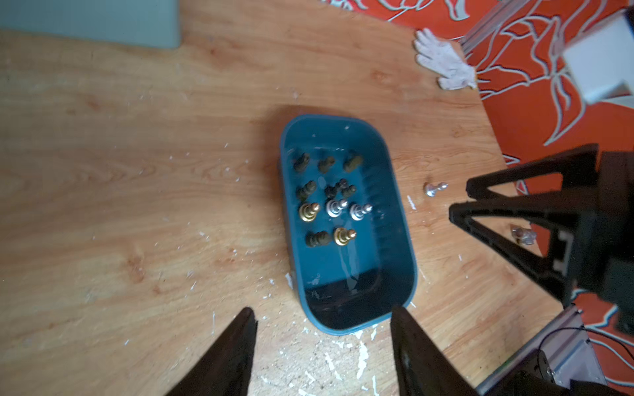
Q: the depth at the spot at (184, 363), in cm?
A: 22.0
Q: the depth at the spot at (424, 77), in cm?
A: 51.9
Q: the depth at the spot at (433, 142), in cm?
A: 47.0
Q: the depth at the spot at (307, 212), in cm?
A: 30.2
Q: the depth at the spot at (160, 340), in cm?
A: 21.7
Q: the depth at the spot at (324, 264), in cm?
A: 30.3
